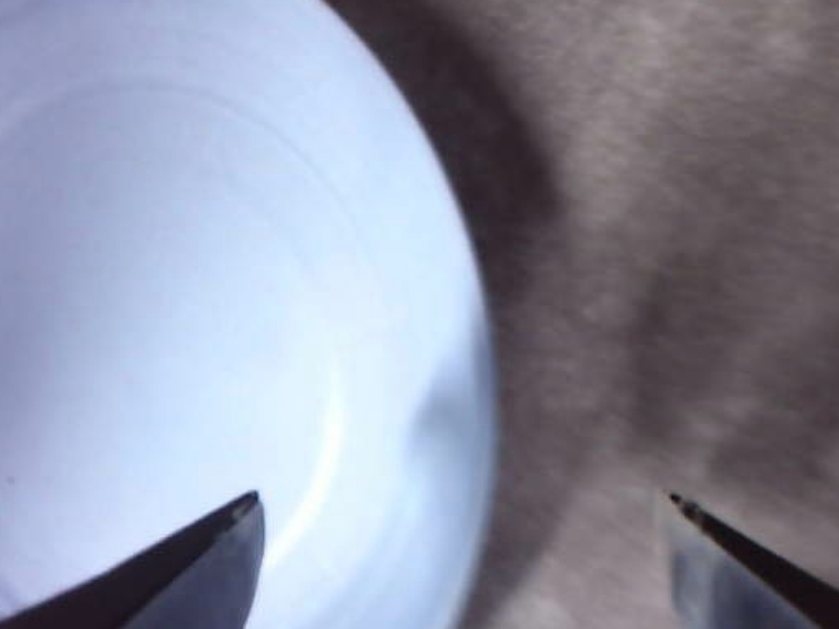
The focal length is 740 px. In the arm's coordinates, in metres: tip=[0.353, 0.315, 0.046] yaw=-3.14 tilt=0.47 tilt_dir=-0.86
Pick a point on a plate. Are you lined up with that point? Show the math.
Plate: pixel (210, 296)
Spot straight below the gripper: (480, 507)
Offset right in the image: about -0.072 m
Offset up in the image: about 0.041 m
Image right, in the arm's axes = (cos(yaw), sin(yaw)) = (cos(-3.14), sin(-3.14)) = (-1.000, -0.002)
Image up, in the arm's axes = (-sin(yaw), cos(yaw)) = (0.002, -1.000)
Move = offset right * image right + offset up * image up = -0.072 * (-1.000, -0.002) + 0.041 * (0.002, -1.000) = (0.072, -0.041) m
Goal = tip + move = (0.353, 0.315) + (0.072, -0.041) = (0.425, 0.274) m
Distance to move = sqrt(0.072^2 + (-0.041)^2) = 0.083 m
Lined up (within 0.02 m)? 0.083 >= 0.02, so no
